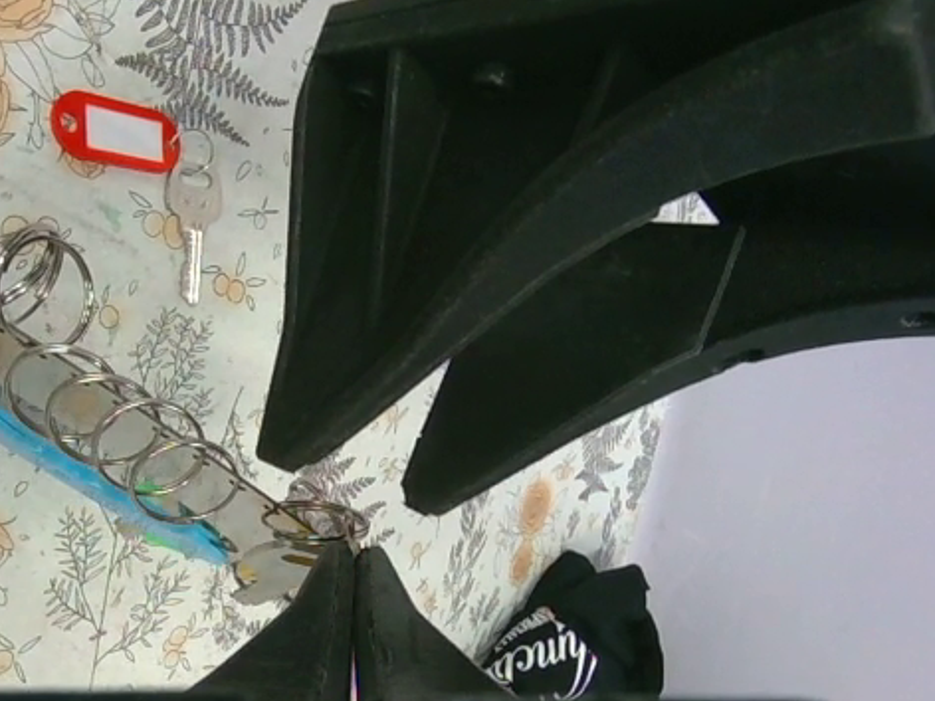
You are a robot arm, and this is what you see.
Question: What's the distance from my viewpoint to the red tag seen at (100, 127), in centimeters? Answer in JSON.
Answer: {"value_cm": 26.2}

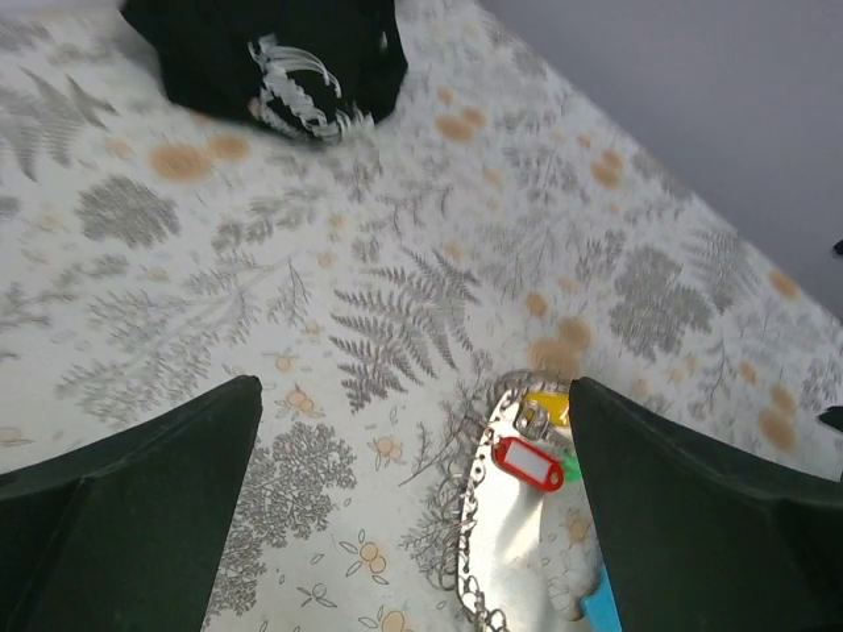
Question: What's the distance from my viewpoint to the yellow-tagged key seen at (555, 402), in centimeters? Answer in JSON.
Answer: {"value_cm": 35.2}

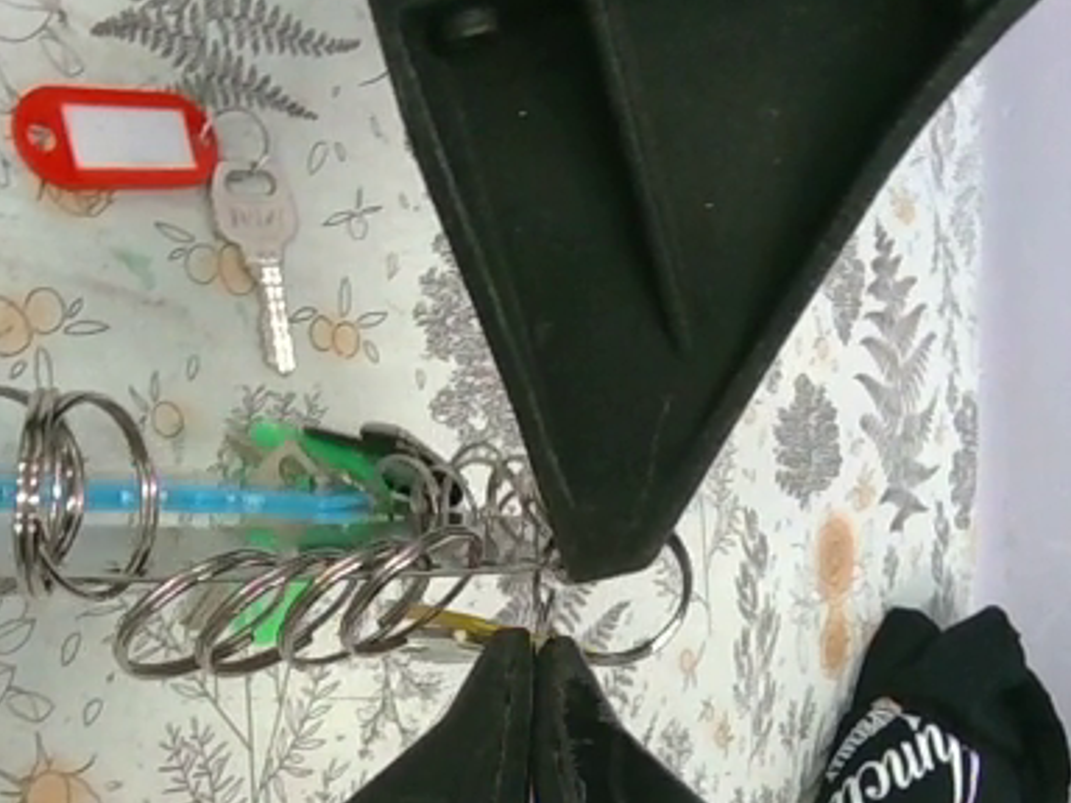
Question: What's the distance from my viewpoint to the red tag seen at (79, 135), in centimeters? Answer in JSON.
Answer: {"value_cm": 23.5}

